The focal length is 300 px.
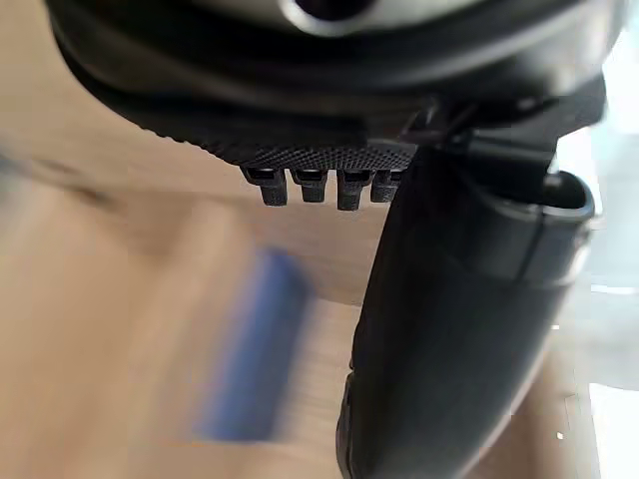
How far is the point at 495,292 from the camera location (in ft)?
0.152

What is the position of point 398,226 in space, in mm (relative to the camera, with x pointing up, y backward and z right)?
(5, -55, 12)

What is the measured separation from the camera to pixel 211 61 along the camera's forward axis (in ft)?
0.130

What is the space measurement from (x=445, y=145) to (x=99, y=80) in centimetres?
5.5

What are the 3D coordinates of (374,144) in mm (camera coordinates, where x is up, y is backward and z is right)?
(23, -62, 9)

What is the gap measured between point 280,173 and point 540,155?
0.096 meters

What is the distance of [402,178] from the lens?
5.6cm

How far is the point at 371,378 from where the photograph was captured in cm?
6.4

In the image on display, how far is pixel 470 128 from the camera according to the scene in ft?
0.146

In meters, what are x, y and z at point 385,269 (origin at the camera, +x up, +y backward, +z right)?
(-0.003, -0.059, 0.011)

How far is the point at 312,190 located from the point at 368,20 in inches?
4.70

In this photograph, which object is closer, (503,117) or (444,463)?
(503,117)

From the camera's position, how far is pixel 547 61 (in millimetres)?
38

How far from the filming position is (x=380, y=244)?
64mm

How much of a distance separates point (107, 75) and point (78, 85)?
0.424m

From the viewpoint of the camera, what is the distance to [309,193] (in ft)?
0.544

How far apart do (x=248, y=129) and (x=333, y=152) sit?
2.4 cm

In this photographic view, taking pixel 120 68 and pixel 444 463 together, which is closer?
pixel 120 68

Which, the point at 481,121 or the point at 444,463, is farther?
the point at 444,463

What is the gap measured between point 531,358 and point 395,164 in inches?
2.09

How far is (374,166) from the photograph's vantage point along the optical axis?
0.084 metres
